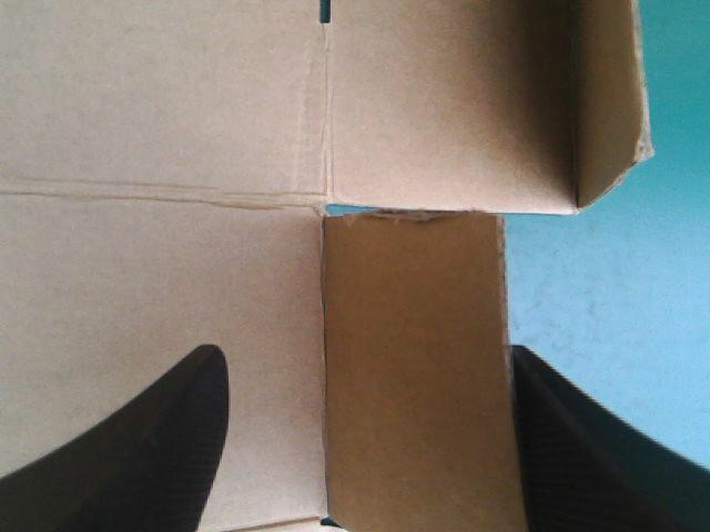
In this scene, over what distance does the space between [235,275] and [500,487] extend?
100 mm

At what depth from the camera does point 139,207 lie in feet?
0.533

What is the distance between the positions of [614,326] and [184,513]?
19.4 centimetres

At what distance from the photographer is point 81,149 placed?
6.19 inches

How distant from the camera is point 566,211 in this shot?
22.3 centimetres

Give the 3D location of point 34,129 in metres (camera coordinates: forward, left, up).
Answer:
(0.153, 0.088, 0.031)

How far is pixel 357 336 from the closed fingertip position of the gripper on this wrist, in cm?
3.7

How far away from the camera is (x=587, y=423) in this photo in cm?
8.6

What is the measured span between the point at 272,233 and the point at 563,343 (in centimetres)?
12.6

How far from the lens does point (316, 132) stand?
0.604 feet

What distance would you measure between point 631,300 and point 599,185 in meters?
0.058

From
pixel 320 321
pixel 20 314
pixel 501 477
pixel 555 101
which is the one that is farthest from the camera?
pixel 555 101

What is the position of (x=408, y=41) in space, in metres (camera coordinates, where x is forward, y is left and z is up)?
(0.199, -0.020, 0.072)

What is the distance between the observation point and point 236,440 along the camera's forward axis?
0.171 metres

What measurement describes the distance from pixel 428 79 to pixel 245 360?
0.118 meters

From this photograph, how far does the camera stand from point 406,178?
19.6cm

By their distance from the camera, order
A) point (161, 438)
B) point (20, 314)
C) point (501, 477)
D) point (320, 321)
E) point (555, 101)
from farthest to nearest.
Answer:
point (555, 101) > point (320, 321) > point (20, 314) > point (501, 477) > point (161, 438)

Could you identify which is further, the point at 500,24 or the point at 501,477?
the point at 500,24

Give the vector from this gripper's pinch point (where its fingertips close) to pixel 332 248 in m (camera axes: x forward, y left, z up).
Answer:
(0.055, 0.008, 0.029)

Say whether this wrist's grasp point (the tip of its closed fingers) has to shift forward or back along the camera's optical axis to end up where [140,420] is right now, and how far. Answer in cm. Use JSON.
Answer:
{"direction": "back", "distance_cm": 3.6}

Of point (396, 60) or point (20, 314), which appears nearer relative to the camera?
point (20, 314)

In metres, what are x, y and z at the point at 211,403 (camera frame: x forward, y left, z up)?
(0.108, 0.028, -0.032)

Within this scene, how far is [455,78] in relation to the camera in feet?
0.675

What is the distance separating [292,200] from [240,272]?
0.029m

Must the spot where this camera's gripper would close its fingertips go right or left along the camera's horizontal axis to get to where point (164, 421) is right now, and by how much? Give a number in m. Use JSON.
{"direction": "left", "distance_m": 0.031}

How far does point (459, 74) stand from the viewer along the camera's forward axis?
0.206m
